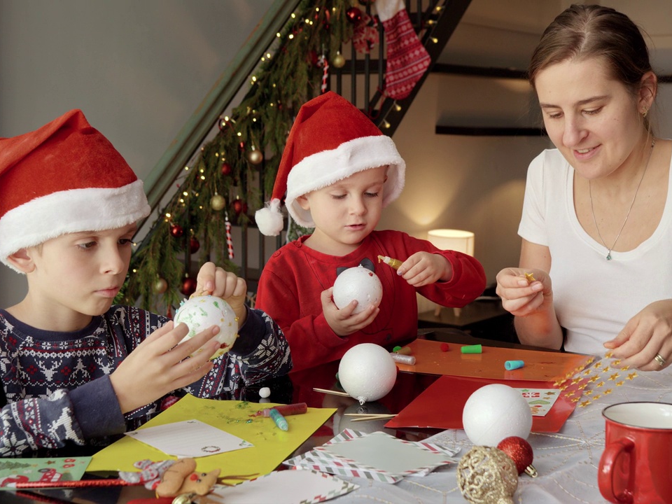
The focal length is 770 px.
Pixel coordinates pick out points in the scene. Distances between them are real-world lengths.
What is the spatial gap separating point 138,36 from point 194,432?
3.15m

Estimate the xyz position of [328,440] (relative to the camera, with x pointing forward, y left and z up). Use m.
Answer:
(1.08, 0.01, -0.26)

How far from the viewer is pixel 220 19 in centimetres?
418

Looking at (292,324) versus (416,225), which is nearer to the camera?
(292,324)

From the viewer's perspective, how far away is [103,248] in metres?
1.36

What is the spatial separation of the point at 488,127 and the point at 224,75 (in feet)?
7.84

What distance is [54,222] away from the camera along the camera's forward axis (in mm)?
1304

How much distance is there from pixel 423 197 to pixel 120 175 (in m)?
3.22

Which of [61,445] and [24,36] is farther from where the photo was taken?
[24,36]

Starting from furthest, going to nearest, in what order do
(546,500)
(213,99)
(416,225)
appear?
1. (416,225)
2. (213,99)
3. (546,500)

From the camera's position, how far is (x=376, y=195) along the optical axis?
186 cm

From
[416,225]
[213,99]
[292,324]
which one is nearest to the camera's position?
[292,324]

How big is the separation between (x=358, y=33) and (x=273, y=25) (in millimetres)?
378

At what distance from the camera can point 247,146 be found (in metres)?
3.17

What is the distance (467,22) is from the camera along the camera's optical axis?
4.64 metres

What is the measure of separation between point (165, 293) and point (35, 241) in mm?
1931

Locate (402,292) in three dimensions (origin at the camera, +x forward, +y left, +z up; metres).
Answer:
(1.89, -0.17, -0.10)

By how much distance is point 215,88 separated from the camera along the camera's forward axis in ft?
10.1

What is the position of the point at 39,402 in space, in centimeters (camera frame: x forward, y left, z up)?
(108, 41, -21)

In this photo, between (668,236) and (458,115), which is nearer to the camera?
(668,236)

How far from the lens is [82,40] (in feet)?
12.0

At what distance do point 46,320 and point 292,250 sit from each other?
642 millimetres

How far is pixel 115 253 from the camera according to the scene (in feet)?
4.46
